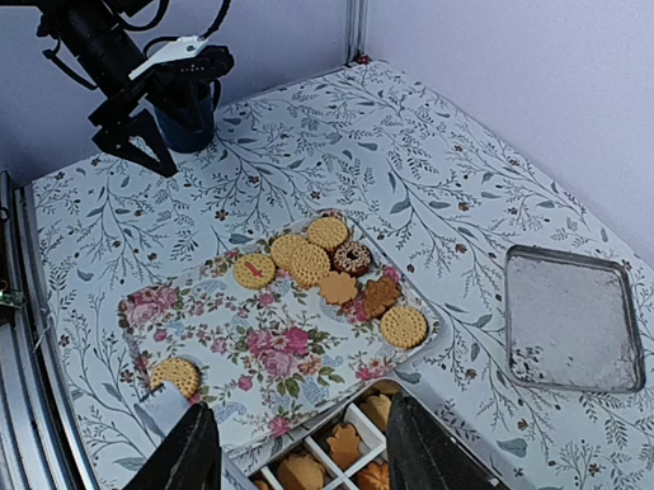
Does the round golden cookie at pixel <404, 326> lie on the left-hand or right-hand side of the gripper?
For the round golden cookie at pixel <404, 326>, it's right.

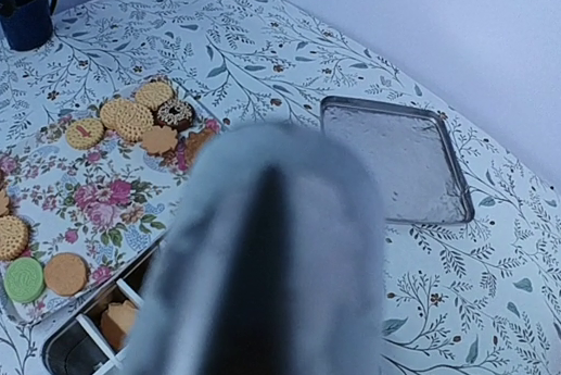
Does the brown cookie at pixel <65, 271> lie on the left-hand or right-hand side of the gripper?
For the brown cookie at pixel <65, 271>, it's left.

